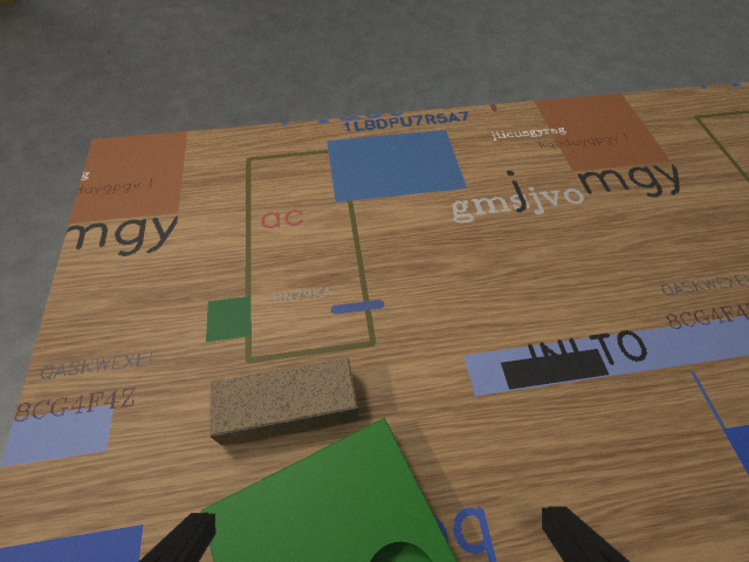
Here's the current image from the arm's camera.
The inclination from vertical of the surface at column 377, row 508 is 90 deg.
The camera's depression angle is 58 deg.
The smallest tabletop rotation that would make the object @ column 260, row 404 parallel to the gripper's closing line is 10 deg.
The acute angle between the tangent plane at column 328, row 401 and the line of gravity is 90 deg.
